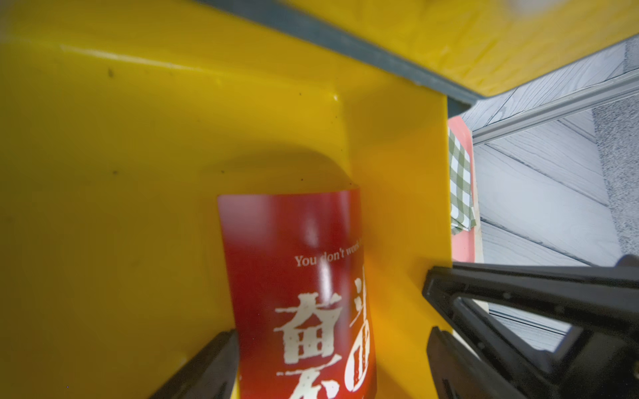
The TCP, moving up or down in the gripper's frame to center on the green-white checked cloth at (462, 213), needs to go 10.4 centimetres down.
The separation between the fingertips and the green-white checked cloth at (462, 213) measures 40.8 centimetres.
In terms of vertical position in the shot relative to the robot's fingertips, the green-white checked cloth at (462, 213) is further up.
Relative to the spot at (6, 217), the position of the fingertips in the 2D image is lower.
